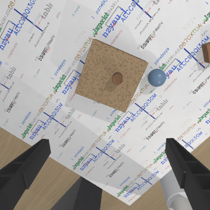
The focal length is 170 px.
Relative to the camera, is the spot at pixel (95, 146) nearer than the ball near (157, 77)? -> No.
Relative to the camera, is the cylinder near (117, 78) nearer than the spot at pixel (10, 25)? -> Yes.
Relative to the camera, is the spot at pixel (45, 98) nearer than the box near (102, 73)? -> No.
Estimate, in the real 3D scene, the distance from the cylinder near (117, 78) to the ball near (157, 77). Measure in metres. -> 0.096
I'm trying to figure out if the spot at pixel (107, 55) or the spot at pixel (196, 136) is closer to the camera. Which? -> spot at pixel (107, 55)
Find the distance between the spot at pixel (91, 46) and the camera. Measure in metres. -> 0.353
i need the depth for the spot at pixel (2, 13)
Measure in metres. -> 0.398
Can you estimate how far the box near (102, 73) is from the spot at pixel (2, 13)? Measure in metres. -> 0.266
